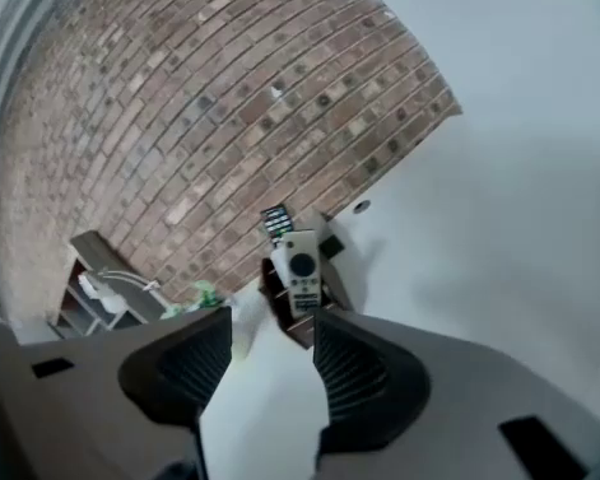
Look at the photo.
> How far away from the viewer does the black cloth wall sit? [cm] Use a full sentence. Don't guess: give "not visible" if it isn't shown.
not visible
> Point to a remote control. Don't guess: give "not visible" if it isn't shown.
(300, 269)
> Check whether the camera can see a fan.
No.
